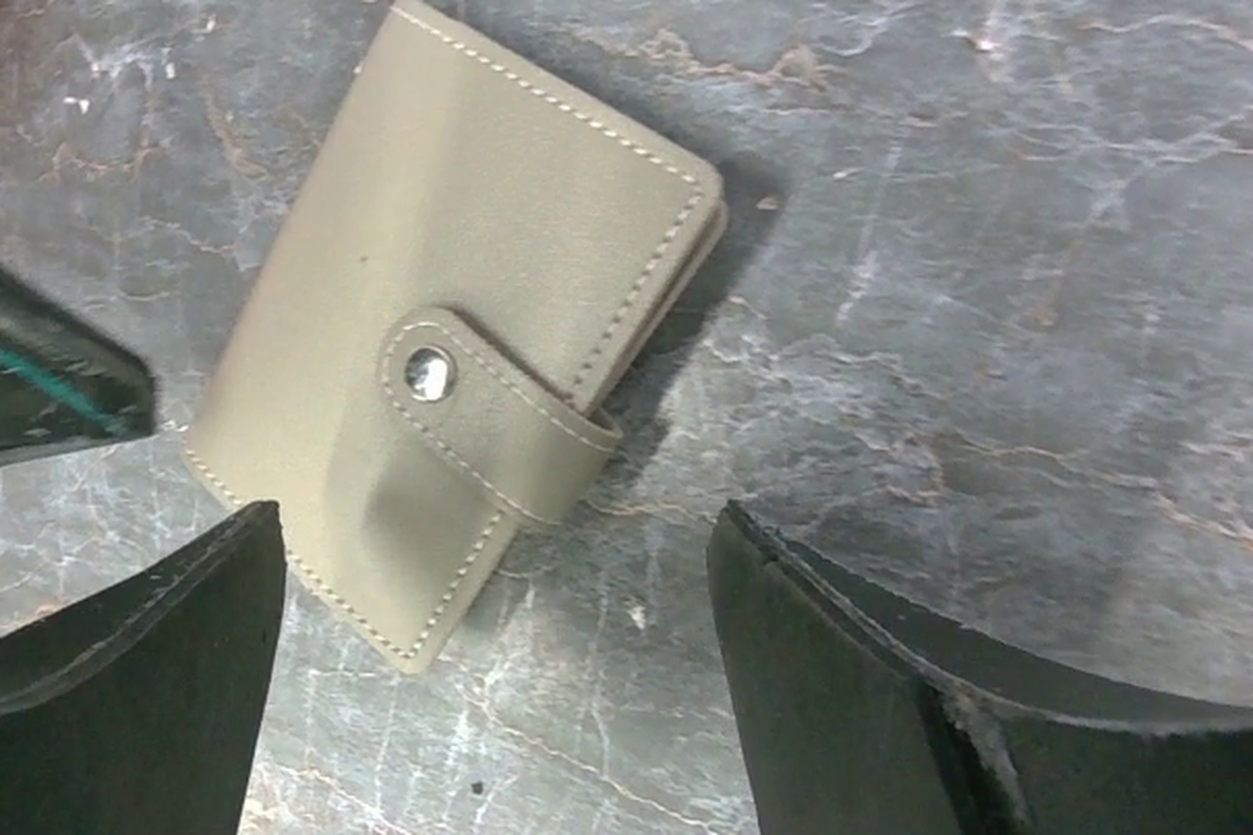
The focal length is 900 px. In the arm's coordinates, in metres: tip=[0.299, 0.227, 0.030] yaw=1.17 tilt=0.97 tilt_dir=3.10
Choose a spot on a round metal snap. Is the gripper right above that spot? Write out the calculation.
Round metal snap: pixel (427, 363)
Where the gripper would land: (500, 516)
Error right in the picture ≈ -0.012 m
Error up in the picture ≈ 0.026 m
Picture right, in the arm's axes = (cos(yaw), sin(yaw)) = (cos(1.17), sin(1.17)) = (0.390, 0.921)
Picture up, in the arm's axes = (-sin(yaw), cos(yaw)) = (-0.921, 0.390)
Move = error right · picture right + error up · picture up = -0.012 · (0.390, 0.921) + 0.026 · (-0.921, 0.390) = (-0.029, -0.001) m
Target = tip + move = (0.299, 0.227) + (-0.029, -0.001) = (0.270, 0.226) m
Length of the move = √((-0.029)² + (-0.001)²) = 0.029 m
Lined up (within 0.02 m)? 0.029 ≥ 0.02, so no
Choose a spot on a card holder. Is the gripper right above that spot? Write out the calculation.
Card holder: pixel (500, 233)
Where the gripper would land: (500, 516)
Error right in the picture ≈ 0.000 m
Error up in the picture ≈ 0.049 m
Picture right, in the arm's axes = (cos(yaw), sin(yaw)) = (cos(1.17), sin(1.17)) = (0.390, 0.921)
Picture up, in the arm's axes = (-sin(yaw), cos(yaw)) = (-0.921, 0.390)
Move = error right · picture right + error up · picture up = 0.000 · (0.390, 0.921) + 0.049 · (-0.921, 0.390) = (-0.045, 0.019) m
Target = tip + move = (0.299, 0.227) + (-0.045, 0.019) = (0.254, 0.246) m
Length of the move = √((-0.045)² + 0.019²) = 0.049 m
Lined up (within 0.02 m)? 0.049 ≥ 0.02, so no
